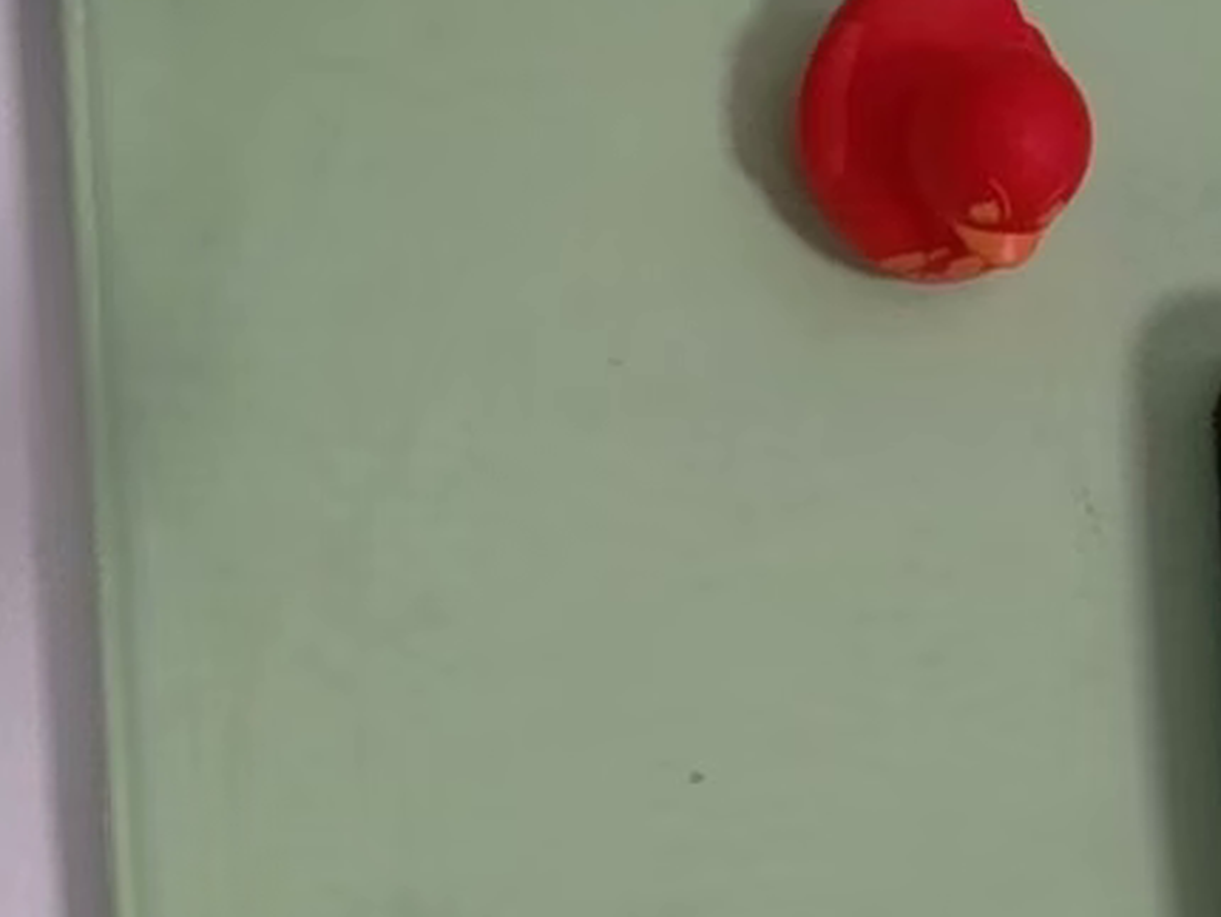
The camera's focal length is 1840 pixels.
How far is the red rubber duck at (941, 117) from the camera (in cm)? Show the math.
True size ≈ 4.0 cm
Opposite edges: (815, 202), (1049, 46)
Size in pixels = sqrt((1049 - 815)^2 + (202 - 46)^2) = 281 px
Depth = focal length * true size / size in pixels = 1840 * 4.0 / 281 = 26.2 cm
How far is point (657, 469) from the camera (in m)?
0.28
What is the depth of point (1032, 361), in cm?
29.8
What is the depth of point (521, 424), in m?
0.28
